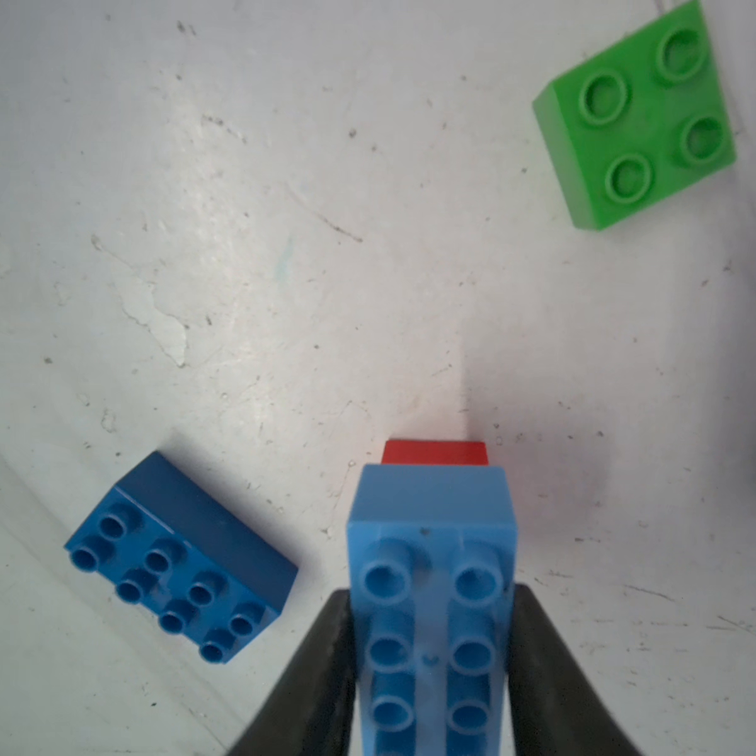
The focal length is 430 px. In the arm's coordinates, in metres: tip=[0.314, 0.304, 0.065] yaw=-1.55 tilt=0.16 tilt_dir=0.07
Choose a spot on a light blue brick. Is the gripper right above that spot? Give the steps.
Light blue brick: pixel (431, 589)
Spot straight below the gripper: (428, 612)
Gap right in the image ≈ 0.000 m
Gap up in the image ≈ 0.020 m
Image right, in the arm's axes = (cos(yaw), sin(yaw)) = (cos(-1.55), sin(-1.55)) = (0.021, -1.000)
Image up, in the arm's axes = (-sin(yaw), cos(yaw)) = (1.000, 0.021)
Move = gap right · image right + gap up · image up = 0.000 · (0.021, -1.000) + 0.020 · (1.000, 0.021) = (0.020, 0.000) m
New position = tip + move = (0.314, 0.304) + (0.020, 0.000) = (0.334, 0.304) m
Distance to move = √(0.020² + 0.000²) = 0.02000 m
Lined up (within 0.02 m)? 0.02000 ≥ 0.02, so no
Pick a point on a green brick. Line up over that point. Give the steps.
Green brick: pixel (637, 123)
Spot straight below the gripper: (428, 612)
Gap right in the image ≈ 0.044 m
Gap up in the image ≈ 0.097 m
Image right, in the arm's axes = (cos(yaw), sin(yaw)) = (cos(-1.55), sin(-1.55)) = (0.021, -1.000)
Image up, in the arm's axes = (-sin(yaw), cos(yaw)) = (1.000, 0.021)
Move = gap right · image right + gap up · image up = 0.044 · (0.021, -1.000) + 0.097 · (1.000, 0.021) = (0.098, -0.042) m
New position = tip + move = (0.314, 0.304) + (0.098, -0.042) = (0.412, 0.262) m
Distance to move = √(0.098² + (-0.042)²) = 0.107 m
Already lined up (within 0.02 m)? 0.107 ≥ 0.02, so no
